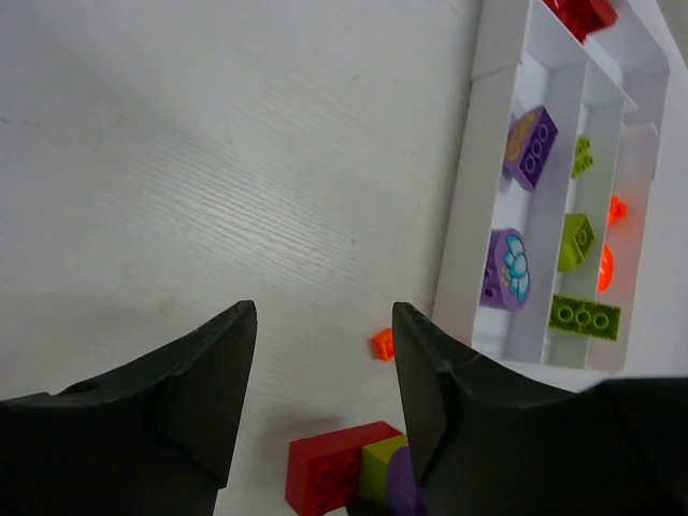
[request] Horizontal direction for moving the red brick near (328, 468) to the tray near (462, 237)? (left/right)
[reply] right
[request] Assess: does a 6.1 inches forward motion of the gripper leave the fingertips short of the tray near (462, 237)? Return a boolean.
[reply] false
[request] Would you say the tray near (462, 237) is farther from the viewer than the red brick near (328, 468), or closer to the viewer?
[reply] farther
